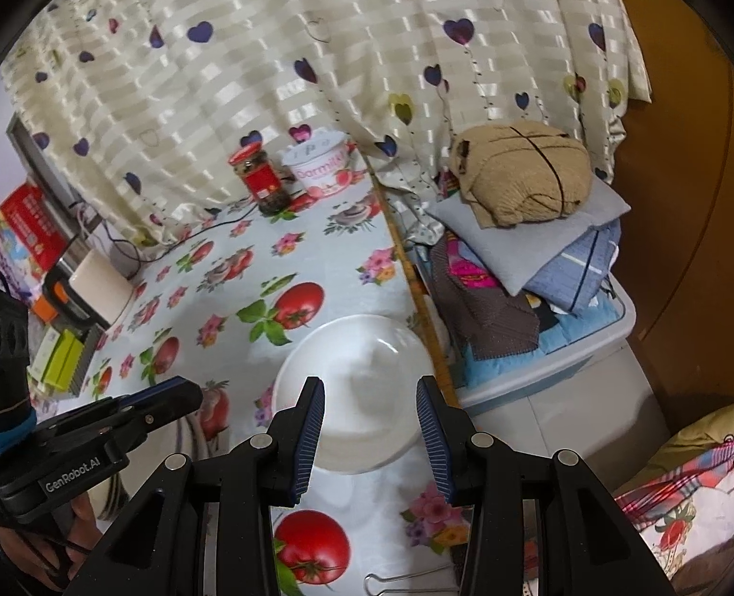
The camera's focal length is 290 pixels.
range to the spot at pixel (581, 402) - 70.0 centimeters.
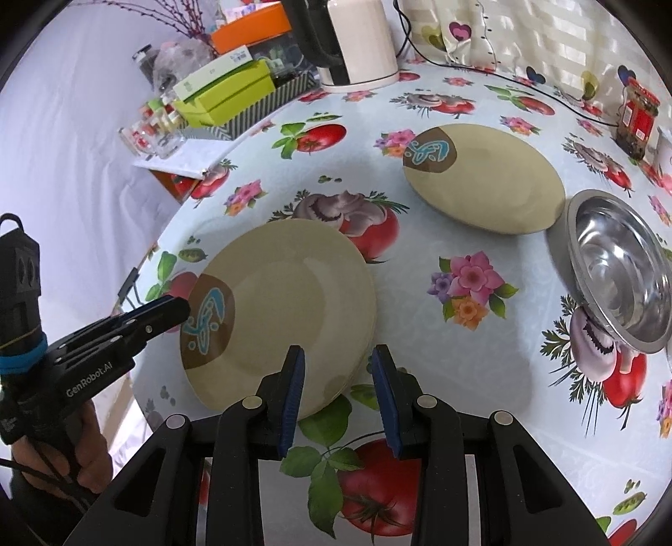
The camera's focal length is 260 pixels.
range to the spot at pixel (284, 80) - 39.4 centimeters.
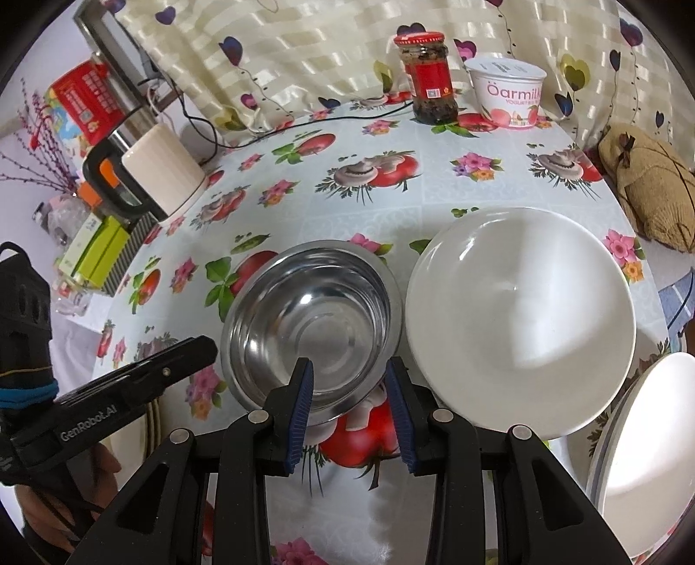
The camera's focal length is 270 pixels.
range to the spot at pixel (313, 309) - 20.4 centimeters.
